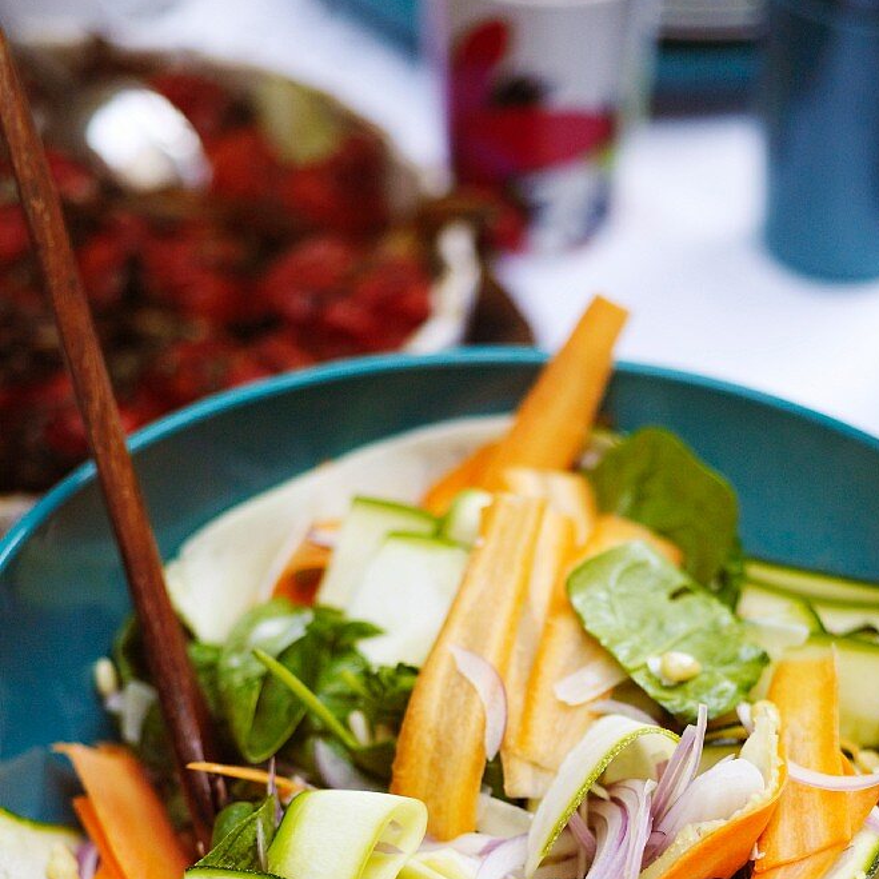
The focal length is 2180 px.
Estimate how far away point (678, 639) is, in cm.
58.0
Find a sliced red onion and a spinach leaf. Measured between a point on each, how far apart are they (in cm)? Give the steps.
Sliced red onion: at (616, 847), depth ≈ 53.8 cm
Spinach leaf: at (663, 624), depth ≈ 58.2 cm
Difference in the image plane ≈ 5.8 cm
Depth difference = 58.2 − 53.8 = 4.4 cm
Distance = √(difference in the image plane² + depth difference²) = √(5.8² + 4.4²) = 7.3 cm
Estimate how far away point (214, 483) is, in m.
0.650
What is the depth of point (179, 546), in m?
0.648
